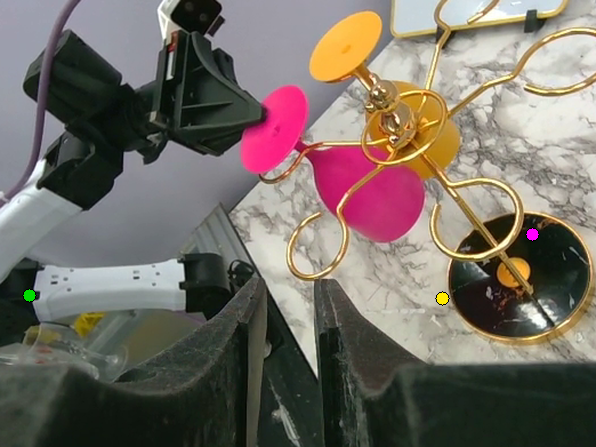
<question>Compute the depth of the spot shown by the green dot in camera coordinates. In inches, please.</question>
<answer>That's 22.9 inches.</answer>
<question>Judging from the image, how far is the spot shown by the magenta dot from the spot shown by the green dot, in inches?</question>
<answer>I'd say 24.5 inches.</answer>
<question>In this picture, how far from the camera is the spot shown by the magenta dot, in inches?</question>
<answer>Roughly 19.7 inches.</answer>
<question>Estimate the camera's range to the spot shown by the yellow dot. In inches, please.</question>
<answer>The spot shown by the yellow dot sits about 21.9 inches away.</answer>
